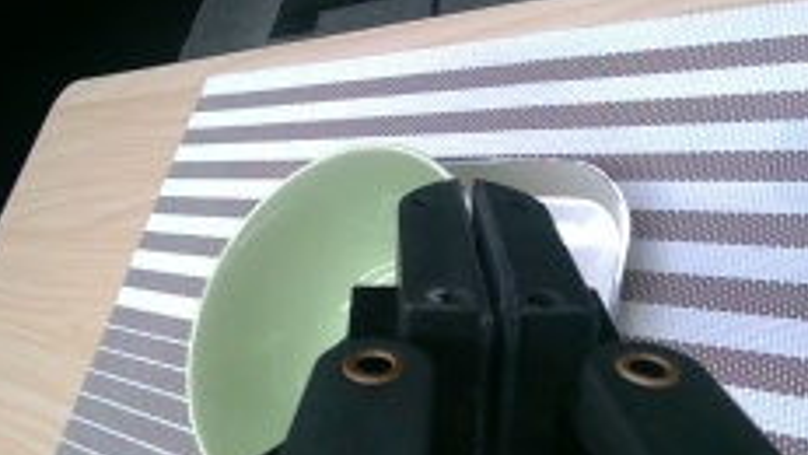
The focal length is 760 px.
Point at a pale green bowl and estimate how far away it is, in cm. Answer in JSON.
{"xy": [313, 246], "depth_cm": 29.3}
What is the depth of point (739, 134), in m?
0.26
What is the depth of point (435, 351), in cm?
7.8
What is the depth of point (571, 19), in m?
0.33
